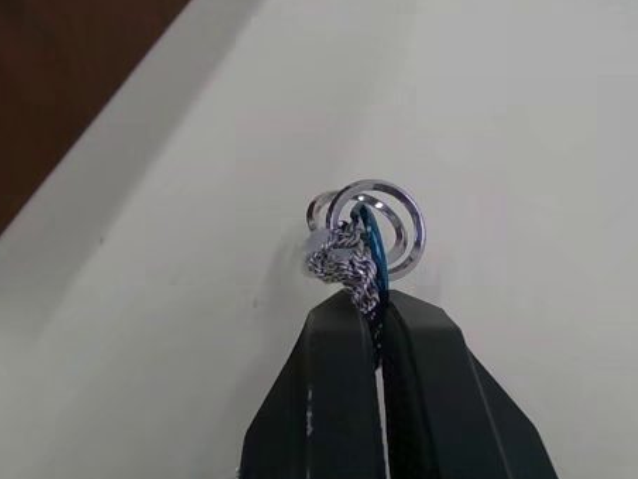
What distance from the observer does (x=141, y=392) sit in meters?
0.109

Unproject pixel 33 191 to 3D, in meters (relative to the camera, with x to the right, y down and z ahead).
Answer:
(-0.070, -0.012, 0.135)

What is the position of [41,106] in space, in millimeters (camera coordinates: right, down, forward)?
(-65, -31, 130)

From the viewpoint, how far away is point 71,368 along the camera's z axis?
11.1 centimetres

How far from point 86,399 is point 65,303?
23 mm

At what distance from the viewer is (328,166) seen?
0.148m

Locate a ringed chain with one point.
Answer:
(360, 242)

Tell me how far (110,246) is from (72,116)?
0.038m

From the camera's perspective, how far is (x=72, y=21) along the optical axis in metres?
0.131

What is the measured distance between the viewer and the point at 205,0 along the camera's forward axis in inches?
7.17

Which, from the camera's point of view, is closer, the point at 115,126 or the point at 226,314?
the point at 226,314

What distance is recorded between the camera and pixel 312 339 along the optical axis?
0.253ft

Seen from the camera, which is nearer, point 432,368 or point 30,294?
point 432,368

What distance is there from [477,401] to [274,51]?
0.443ft

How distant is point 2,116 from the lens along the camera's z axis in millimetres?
119

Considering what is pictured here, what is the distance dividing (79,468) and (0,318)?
0.038 m

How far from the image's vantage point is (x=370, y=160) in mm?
150
